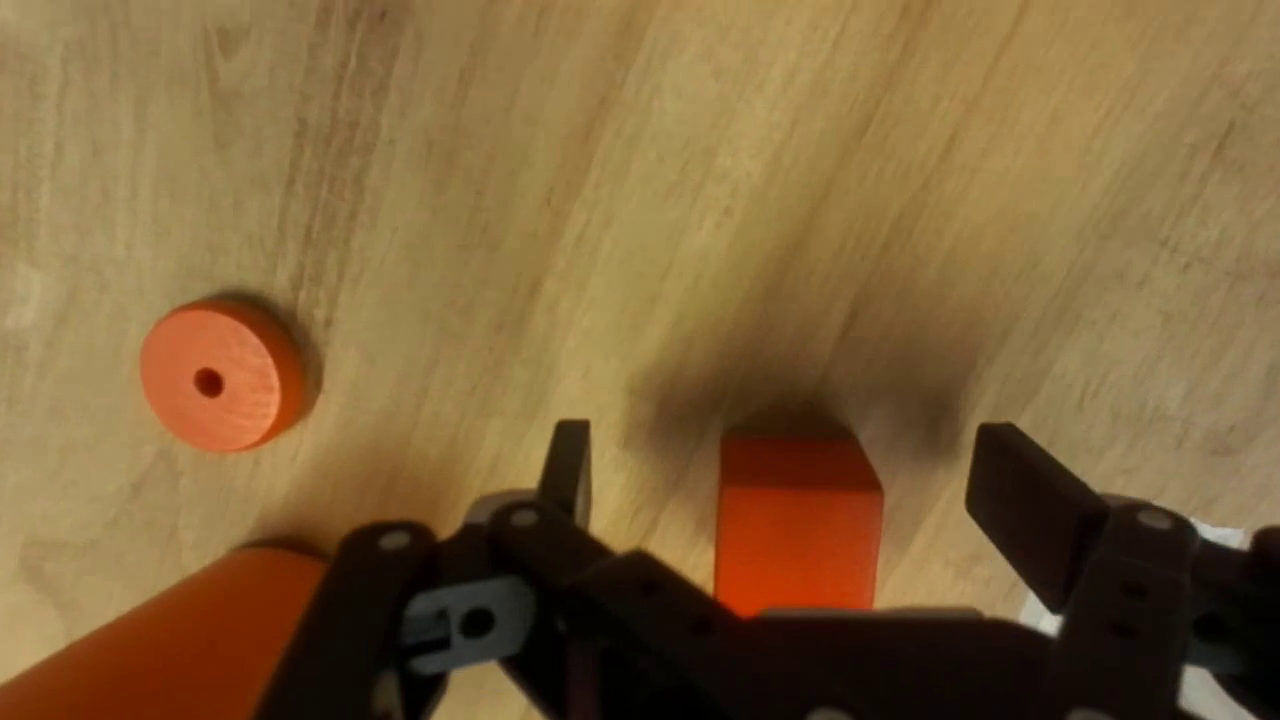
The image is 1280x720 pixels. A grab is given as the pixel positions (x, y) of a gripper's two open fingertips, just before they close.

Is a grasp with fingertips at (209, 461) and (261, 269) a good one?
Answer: No

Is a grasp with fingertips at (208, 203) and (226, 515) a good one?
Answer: No

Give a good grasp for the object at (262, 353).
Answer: [[120, 365], [351, 378]]

